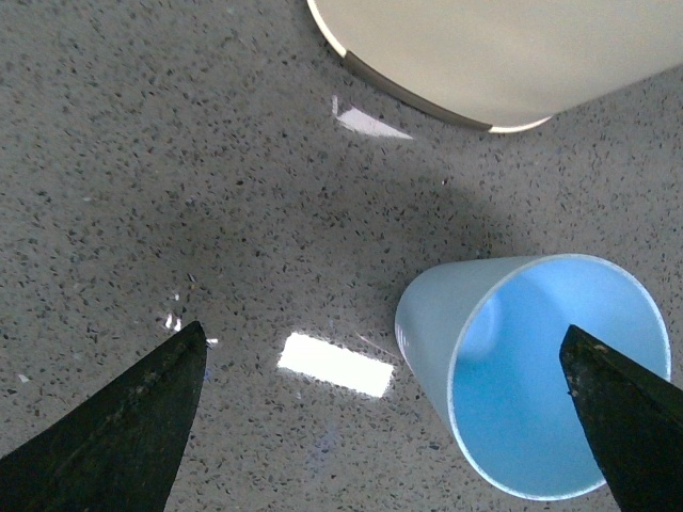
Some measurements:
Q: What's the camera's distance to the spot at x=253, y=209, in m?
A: Measured from the camera, the spot at x=253, y=209 is 0.187 m away.
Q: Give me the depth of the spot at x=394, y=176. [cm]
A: The spot at x=394, y=176 sits 20.0 cm from the camera.
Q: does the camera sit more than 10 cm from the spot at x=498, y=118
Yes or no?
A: Yes.
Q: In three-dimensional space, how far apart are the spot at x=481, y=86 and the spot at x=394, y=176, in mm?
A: In the real scene, the spot at x=481, y=86 and the spot at x=394, y=176 are separated by 59 mm, point to point.
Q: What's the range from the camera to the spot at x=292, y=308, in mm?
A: The spot at x=292, y=308 is at a depth of 193 mm.
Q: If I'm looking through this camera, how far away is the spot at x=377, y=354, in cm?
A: Seen from the camera, the spot at x=377, y=354 lies at a depth of 20.3 cm.
